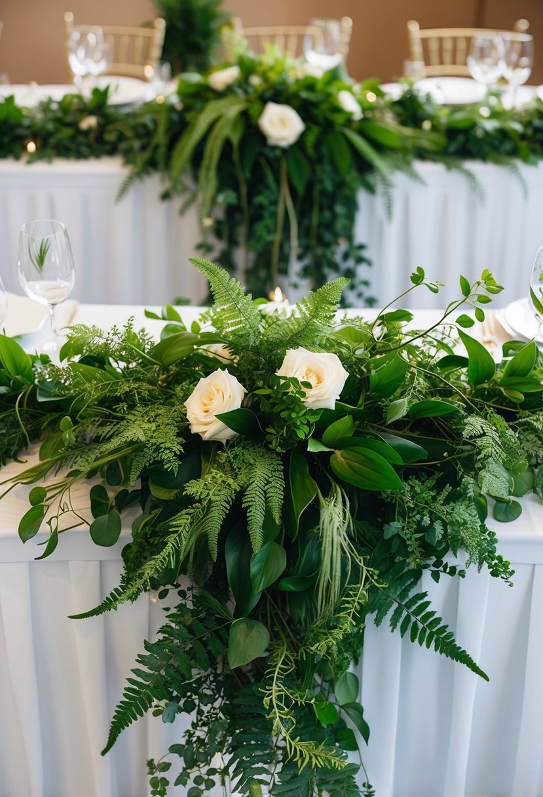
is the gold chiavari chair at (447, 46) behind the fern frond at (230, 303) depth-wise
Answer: yes
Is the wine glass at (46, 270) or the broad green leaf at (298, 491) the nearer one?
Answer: the broad green leaf
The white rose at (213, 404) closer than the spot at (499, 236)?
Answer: yes
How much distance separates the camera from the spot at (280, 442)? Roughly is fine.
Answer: about 162 centimeters
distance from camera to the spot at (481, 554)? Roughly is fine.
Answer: about 159 centimeters
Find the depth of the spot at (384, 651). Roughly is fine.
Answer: about 176 centimeters
